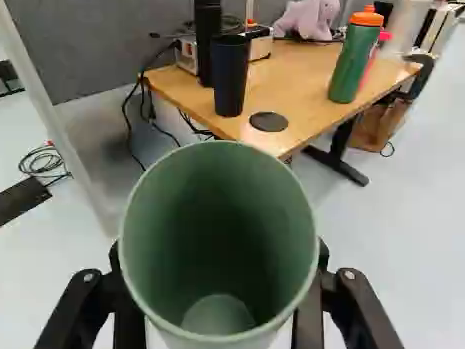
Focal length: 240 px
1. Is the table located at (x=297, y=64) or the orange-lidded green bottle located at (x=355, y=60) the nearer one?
orange-lidded green bottle
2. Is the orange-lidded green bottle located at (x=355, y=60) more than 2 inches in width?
yes
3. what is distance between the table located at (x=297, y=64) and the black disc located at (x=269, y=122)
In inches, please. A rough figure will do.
17
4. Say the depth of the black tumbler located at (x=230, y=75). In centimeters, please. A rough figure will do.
51
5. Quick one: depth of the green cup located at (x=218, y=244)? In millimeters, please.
185
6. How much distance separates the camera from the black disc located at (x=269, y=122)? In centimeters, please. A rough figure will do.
56
